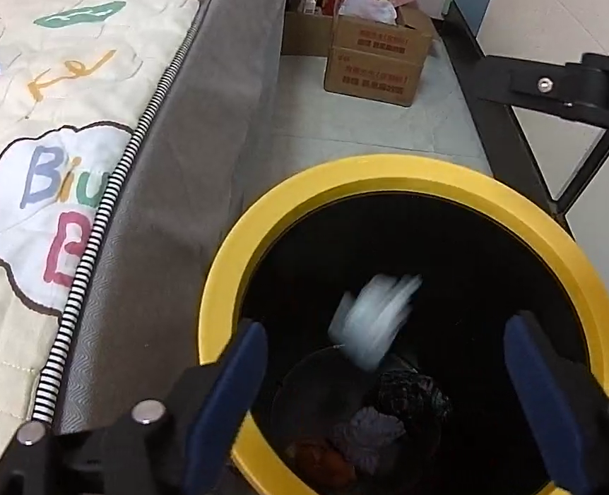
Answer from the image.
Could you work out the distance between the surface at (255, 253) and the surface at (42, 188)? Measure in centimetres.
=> 14.4 cm
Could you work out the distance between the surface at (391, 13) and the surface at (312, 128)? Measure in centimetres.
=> 39.4 cm
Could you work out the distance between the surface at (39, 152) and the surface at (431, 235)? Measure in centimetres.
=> 30.2 cm
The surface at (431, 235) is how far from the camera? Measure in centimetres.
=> Around 34.0 cm.
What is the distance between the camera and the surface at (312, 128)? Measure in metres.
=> About 1.159 m.
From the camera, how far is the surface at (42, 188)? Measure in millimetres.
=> 237 mm from the camera.
